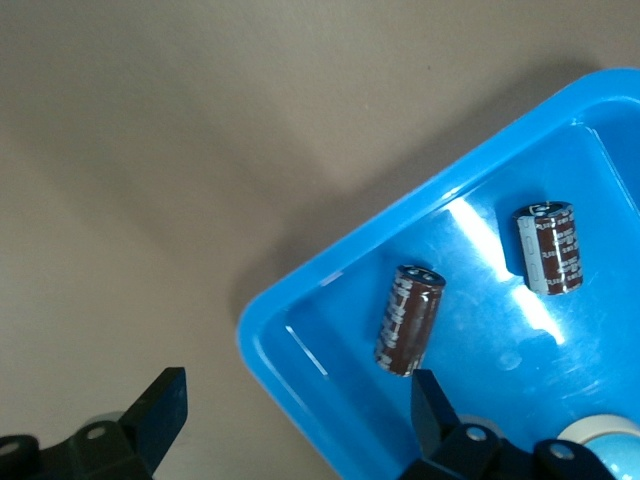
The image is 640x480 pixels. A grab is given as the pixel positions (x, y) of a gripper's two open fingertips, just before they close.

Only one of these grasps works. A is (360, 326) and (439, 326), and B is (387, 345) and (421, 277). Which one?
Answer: A

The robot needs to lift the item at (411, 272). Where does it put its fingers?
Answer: [[364, 304], [443, 321]]

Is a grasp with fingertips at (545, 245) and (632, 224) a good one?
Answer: No

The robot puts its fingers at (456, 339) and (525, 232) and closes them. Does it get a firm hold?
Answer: No

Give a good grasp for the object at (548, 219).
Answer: [[495, 255], [581, 232]]

